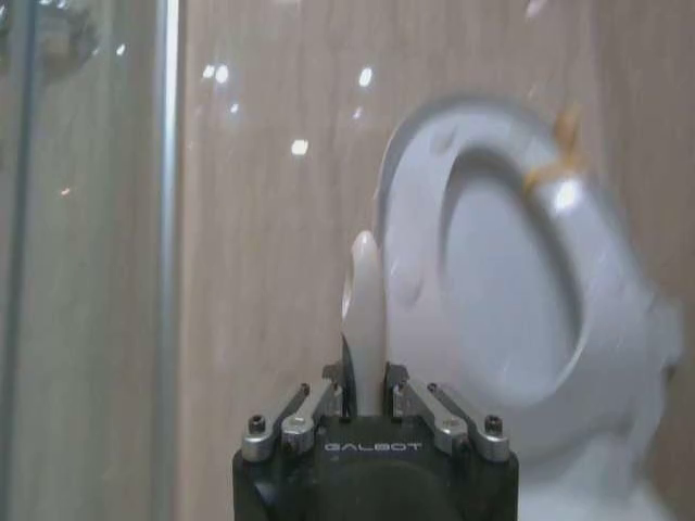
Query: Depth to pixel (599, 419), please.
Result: 0.436 m
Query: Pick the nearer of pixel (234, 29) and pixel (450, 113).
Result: pixel (450, 113)
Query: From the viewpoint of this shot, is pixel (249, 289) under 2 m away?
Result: yep
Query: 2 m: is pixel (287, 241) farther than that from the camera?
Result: nope
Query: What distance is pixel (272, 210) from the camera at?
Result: 0.846 m
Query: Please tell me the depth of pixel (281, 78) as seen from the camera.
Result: 0.893 m
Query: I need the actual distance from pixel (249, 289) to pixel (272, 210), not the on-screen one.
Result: 0.151 m
